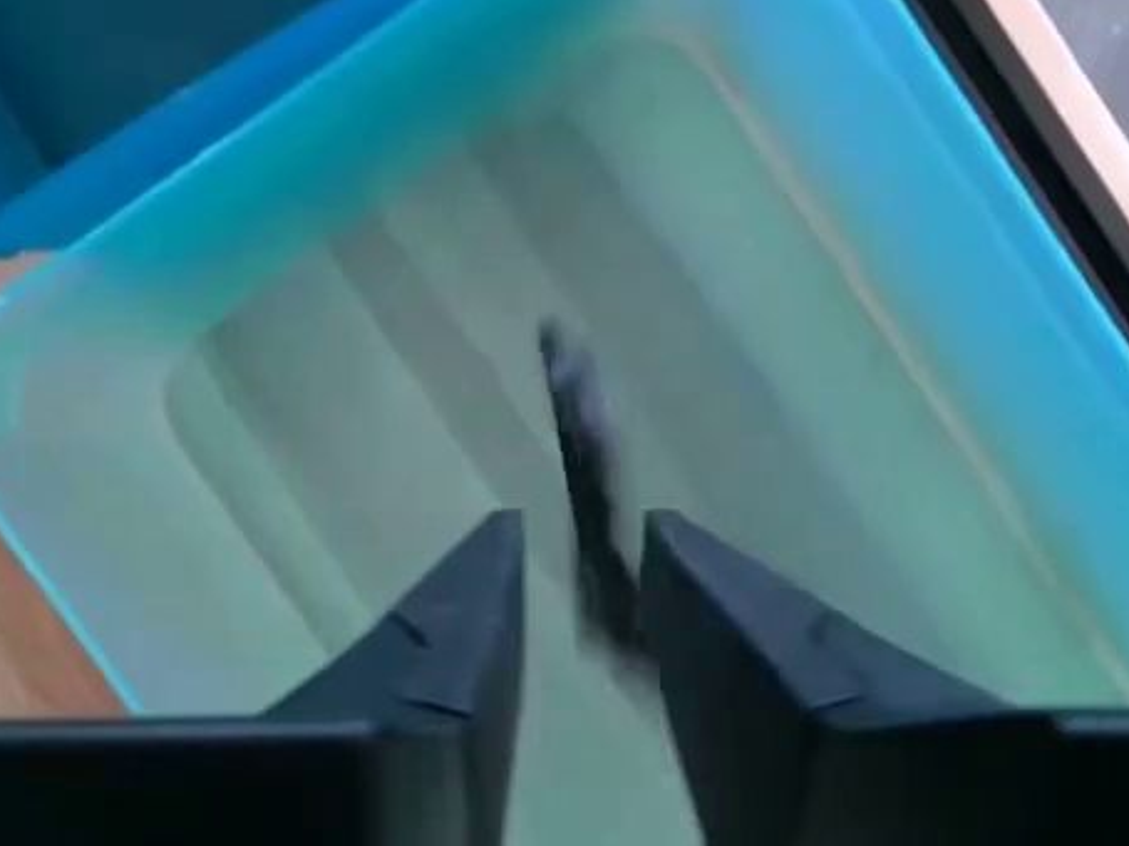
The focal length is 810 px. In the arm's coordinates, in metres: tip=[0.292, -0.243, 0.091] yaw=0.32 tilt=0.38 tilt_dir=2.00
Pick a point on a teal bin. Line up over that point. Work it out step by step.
Teal bin: at (653, 150)
Where the gripper would land: (575, 483)
Error right in the picture ≈ 0.019 m
Error up in the picture ≈ 0.085 m
Picture right, in the arm's axes = (cos(yaw), sin(yaw)) = (cos(0.32), sin(0.32)) = (0.949, 0.315)
Picture up, in the arm's axes = (-sin(yaw), cos(yaw)) = (-0.315, 0.949)
Move = error right × picture right + error up × picture up = 0.019 × (0.949, 0.315) + 0.085 × (-0.315, 0.949) = (-0.009, 0.087) m
New position = tip + move = (0.292, -0.243) + (-0.009, 0.087) = (0.283, -0.156) m
Length of the move = √((-0.009)² + 0.087²) = 0.087 m
Lined up before the move (within 0.02 m)? 0.087 ≥ 0.02, so no
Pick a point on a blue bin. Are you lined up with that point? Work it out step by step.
Blue bin: at (1, 88)
Where the gripper would land: (575, 483)
Error right in the picture ≈ -0.152 m
Error up in the picture ≈ 0.104 m
Picture right, in the arm's axes = (cos(yaw), sin(yaw)) = (cos(0.32), sin(0.32)) = (0.949, 0.315)
Picture up, in the arm's axes = (-sin(yaw), cos(yaw)) = (-0.315, 0.949)
Move = error right × picture right + error up × picture up = -0.152 × (0.949, 0.315) + 0.104 × (-0.315, 0.949) = (-0.177, 0.051) m
New position = tip + move = (0.292, -0.243) + (-0.177, 0.051) = (0.115, -0.192) m
Length of the move = √((-0.177)² + 0.051²) = 0.184 m
Lined up (within 0.02 m)? 0.184 ≥ 0.02, so no
